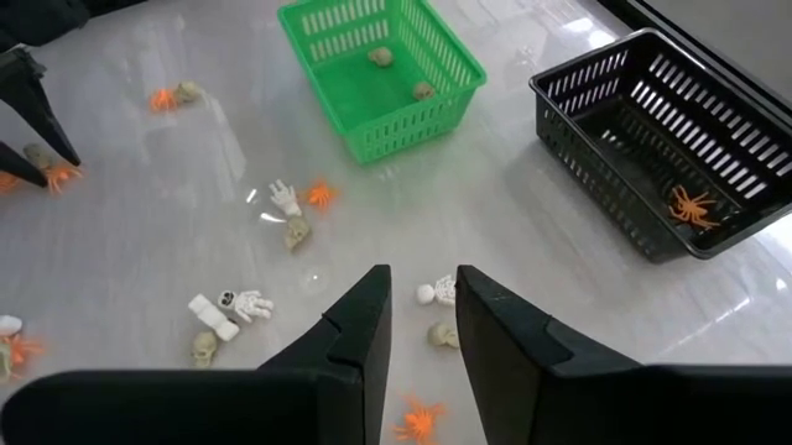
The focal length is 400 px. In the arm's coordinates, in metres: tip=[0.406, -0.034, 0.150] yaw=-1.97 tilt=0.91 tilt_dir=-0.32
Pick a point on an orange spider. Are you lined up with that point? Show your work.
Orange spider: at (691, 214)
Where the gripper would land if it went straight down: (436, 384)
Error right in the image ≈ 0.180 m
Error up in the image ≈ 0.105 m
Image right, in the arm's axes = (cos(yaw), sin(yaw)) = (cos(-1.97), sin(-1.97)) = (-0.389, -0.921)
Image up, in the arm's axes = (-sin(yaw), cos(yaw)) = (0.921, -0.389)
Move = error right × image right + error up × image up = 0.180 × (-0.389, -0.921) + 0.105 × (0.921, -0.389) = (0.027, -0.207) m
Target = tip + move = (0.406, -0.034) + (0.027, -0.207) = (0.433, -0.241) m
Distance to move = √(0.027² + (-0.207)²) = 0.209 m
Lined up (within 0.02 m)? 0.209 ≥ 0.02, so no
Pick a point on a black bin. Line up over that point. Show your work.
Black bin: at (652, 130)
Where the gripper would land if it went straight down: (436, 384)
Error right in the image ≈ 0.178 m
Error up in the image ≈ 0.182 m
Image right, in the arm's axes = (cos(yaw), sin(yaw)) = (cos(-1.97), sin(-1.97)) = (-0.389, -0.921)
Image up, in the arm's axes = (-sin(yaw), cos(yaw)) = (0.921, -0.389)
Move = error right × image right + error up × image up = 0.178 × (-0.389, -0.921) + 0.182 × (0.921, -0.389) = (0.098, -0.235) m
Target = tip + move = (0.406, -0.034) + (0.098, -0.235) = (0.504, -0.269) m
Distance to move = √(0.098² + (-0.235)²) = 0.255 m
Lined up before moving (within 0.02 m)? 0.255 ≥ 0.02, so no
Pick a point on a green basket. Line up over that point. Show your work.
Green basket: at (337, 29)
Where the gripper would land if it went straight down: (436, 384)
Error right in the image ≈ -0.072 m
Error up in the image ≈ 0.288 m
Image right, in the arm's axes = (cos(yaw), sin(yaw)) = (cos(-1.97), sin(-1.97)) = (-0.389, -0.921)
Image up, in the arm's axes = (-sin(yaw), cos(yaw)) = (0.921, -0.389)
Move = error right × image right + error up × image up = -0.072 × (-0.389, -0.921) + 0.288 × (0.921, -0.389) = (0.293, -0.046) m
Target = tip + move = (0.406, -0.034) + (0.293, -0.046) = (0.699, -0.080) m
Distance to move = √(0.293² + (-0.046)²) = 0.297 m
Lined up before moving (within 0.02 m)? 0.297 ≥ 0.02, so no
